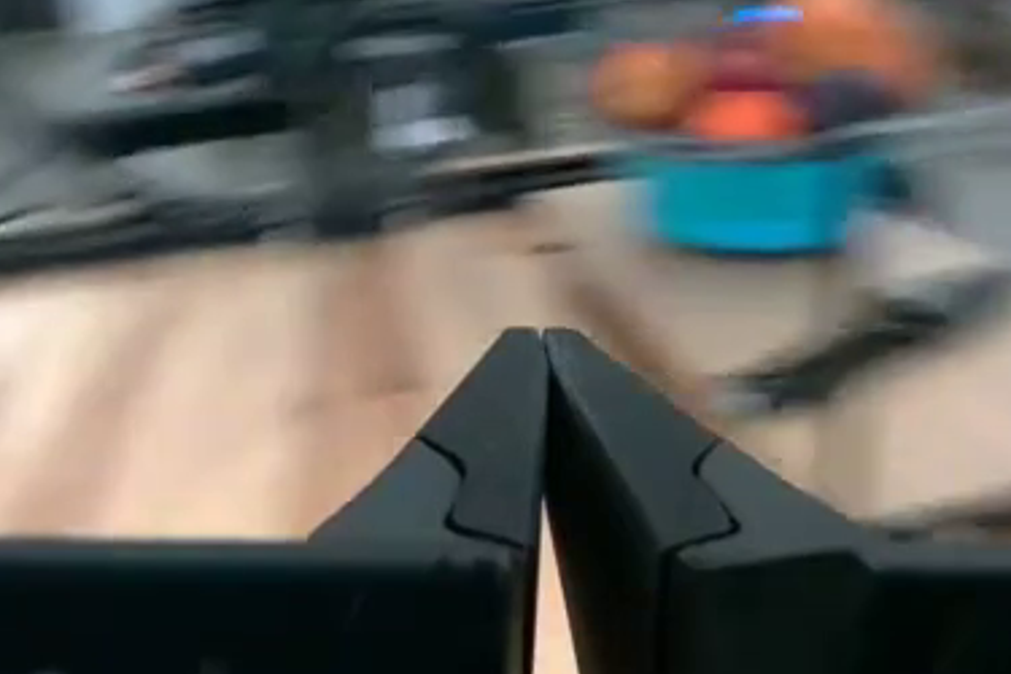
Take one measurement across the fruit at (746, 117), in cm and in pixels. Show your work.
Actual size ≈ 6.3 cm
Endpoints: (688, 117), (804, 117)
Size in the image = 804 − 688 = 116 px
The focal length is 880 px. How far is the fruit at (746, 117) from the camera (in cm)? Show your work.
Distance = focal length × actual size ÷ size in the image = 880 × 6.3 ÷ 116 = 47.8 cm
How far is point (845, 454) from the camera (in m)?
0.34
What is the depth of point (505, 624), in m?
0.04
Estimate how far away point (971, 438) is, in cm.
35.2
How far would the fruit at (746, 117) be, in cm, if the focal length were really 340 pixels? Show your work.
Distance = focal length × actual size ÷ size in the image = 340 × 6.3 ÷ 116 = 18.5 cm
